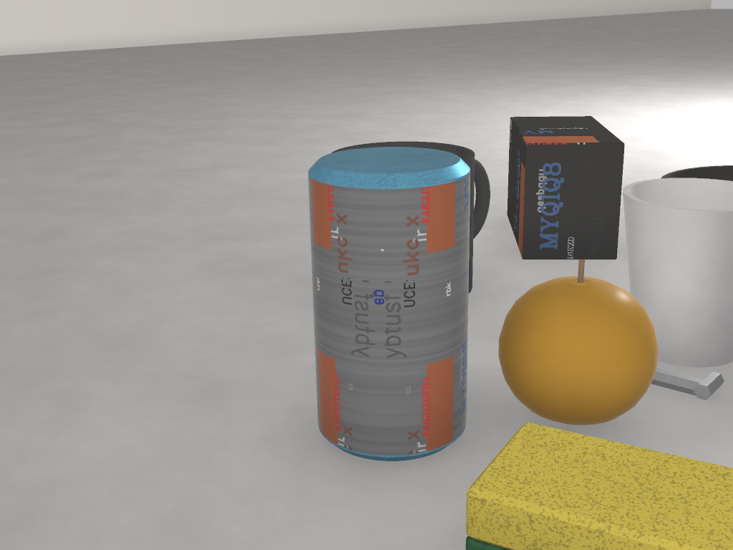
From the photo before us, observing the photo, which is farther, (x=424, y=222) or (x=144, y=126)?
(x=144, y=126)

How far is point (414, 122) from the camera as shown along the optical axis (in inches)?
50.16

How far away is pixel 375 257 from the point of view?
35.0cm

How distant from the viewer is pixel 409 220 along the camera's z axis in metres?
0.345

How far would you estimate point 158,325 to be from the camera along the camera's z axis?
21.15 inches

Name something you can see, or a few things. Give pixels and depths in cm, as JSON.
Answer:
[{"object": "can", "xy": [390, 298], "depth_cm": 35.4}, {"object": "cup", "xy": [683, 266], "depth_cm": 44.5}]

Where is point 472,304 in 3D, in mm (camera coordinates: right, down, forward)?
(65, 18, 562)

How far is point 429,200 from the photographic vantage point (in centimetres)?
34.5

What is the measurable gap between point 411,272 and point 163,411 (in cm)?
15.2

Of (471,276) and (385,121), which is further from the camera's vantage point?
(385,121)

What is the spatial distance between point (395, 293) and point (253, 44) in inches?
107.91

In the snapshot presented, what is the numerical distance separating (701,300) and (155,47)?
2676mm

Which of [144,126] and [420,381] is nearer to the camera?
[420,381]

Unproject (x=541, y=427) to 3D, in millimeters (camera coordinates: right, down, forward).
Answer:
(68, 59, 351)

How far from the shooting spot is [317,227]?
1.192 feet

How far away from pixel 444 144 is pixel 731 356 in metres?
0.229

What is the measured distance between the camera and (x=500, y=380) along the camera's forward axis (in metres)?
0.455

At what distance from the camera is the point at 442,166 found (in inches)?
13.94
